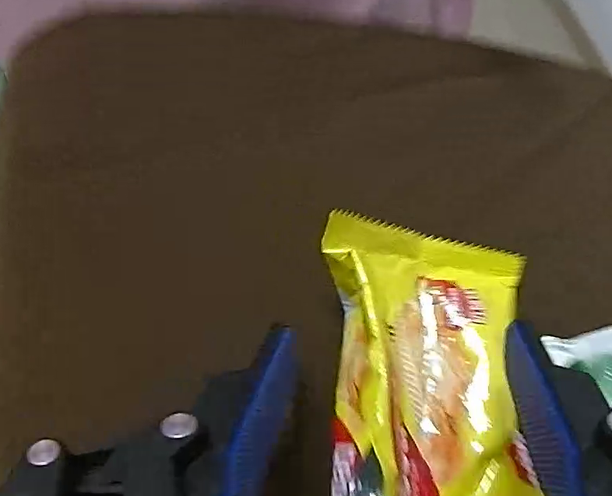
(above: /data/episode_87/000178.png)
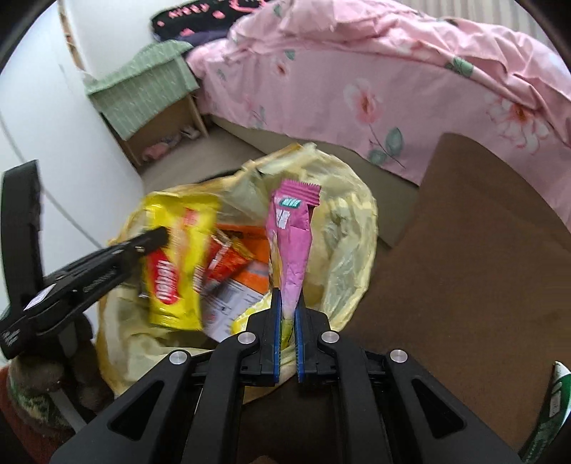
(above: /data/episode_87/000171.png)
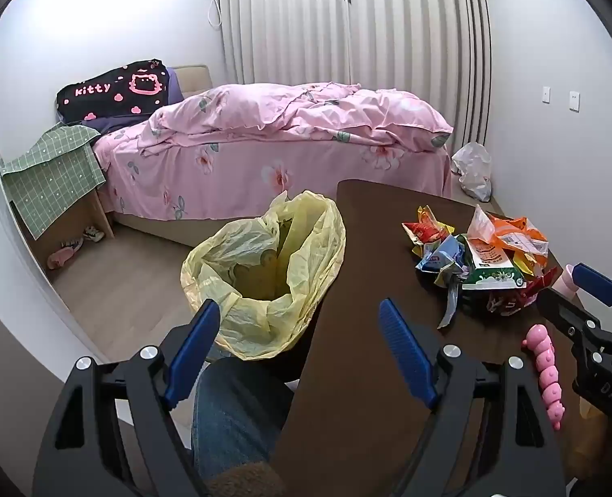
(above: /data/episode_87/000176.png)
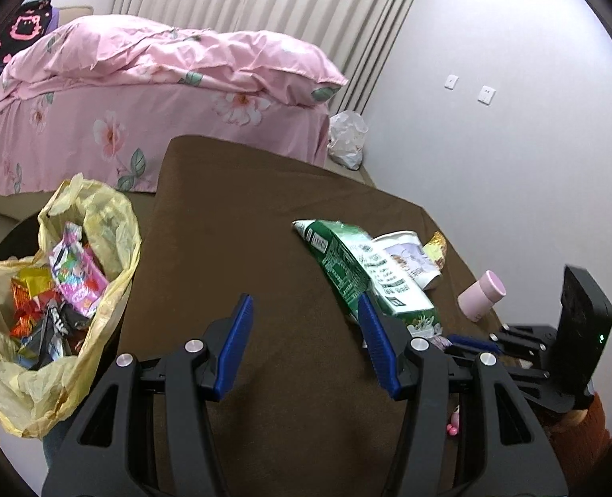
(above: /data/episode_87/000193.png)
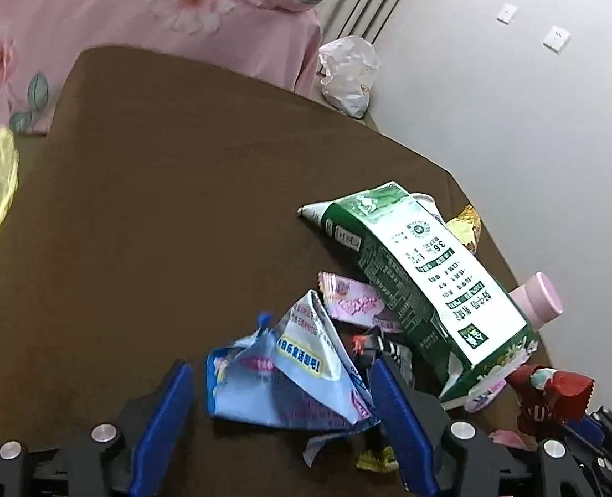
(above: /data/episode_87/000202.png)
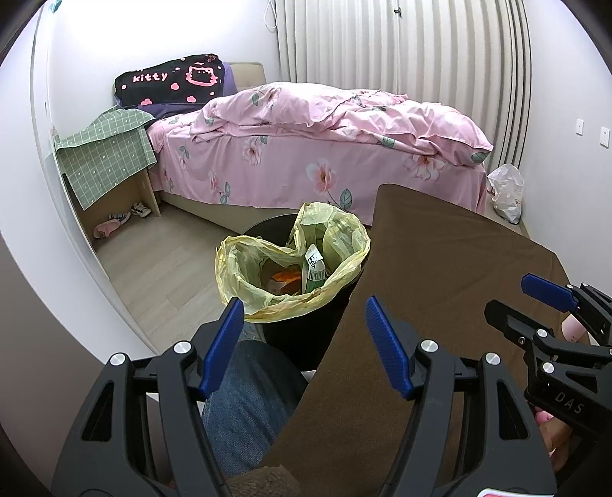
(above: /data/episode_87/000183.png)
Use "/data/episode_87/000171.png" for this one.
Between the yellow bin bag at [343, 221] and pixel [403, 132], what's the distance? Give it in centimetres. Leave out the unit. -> 33.0
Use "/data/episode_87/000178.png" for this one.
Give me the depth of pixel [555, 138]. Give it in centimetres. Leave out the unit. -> 22.4
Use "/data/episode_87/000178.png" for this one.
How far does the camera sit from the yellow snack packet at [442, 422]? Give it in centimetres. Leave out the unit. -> 12.1
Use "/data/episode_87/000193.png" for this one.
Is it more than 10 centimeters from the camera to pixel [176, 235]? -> Yes.
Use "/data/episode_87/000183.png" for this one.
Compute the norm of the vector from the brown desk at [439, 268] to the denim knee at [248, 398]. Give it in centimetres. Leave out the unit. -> 32.3
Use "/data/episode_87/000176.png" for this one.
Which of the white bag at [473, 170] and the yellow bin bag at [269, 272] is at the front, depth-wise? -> yellow bin bag
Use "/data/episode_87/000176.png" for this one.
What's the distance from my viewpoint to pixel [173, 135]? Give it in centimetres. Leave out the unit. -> 79.4
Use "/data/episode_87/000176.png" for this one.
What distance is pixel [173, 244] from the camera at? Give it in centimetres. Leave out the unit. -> 122.3
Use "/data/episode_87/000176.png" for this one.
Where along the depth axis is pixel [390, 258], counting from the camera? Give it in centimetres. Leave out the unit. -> 33.6
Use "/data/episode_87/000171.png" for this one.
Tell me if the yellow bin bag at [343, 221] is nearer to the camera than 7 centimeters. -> No.
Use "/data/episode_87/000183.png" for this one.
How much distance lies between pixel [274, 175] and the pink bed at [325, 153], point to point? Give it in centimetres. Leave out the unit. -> 23.4
